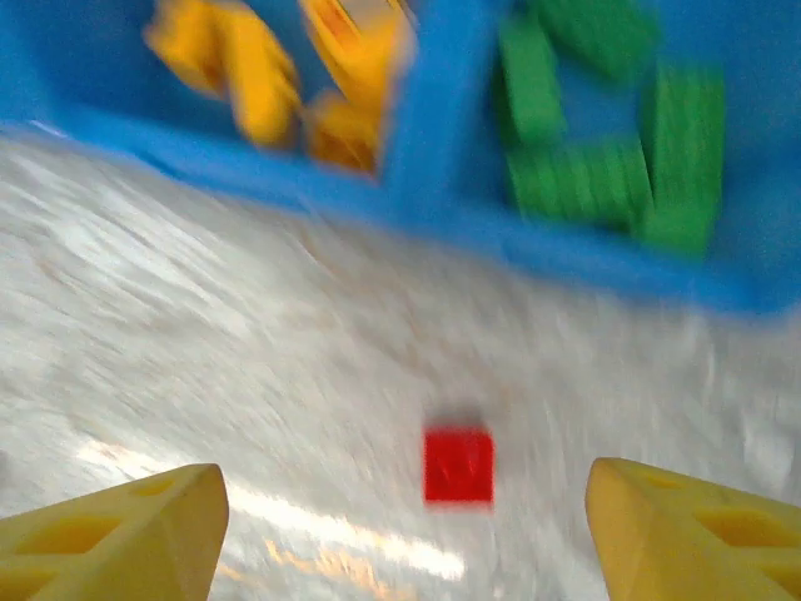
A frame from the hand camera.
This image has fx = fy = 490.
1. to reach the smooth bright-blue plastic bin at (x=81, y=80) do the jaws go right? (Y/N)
N.
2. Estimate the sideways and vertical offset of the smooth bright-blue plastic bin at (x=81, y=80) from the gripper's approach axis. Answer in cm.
Left 12.8 cm, up 6.9 cm.
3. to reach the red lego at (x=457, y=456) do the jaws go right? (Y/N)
Y.
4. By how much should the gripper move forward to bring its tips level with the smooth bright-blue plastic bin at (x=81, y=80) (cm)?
14.3 cm.
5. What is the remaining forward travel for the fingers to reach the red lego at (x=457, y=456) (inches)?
4.0 in.
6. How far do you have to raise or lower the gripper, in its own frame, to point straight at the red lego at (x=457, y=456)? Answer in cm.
Down 8.6 cm.
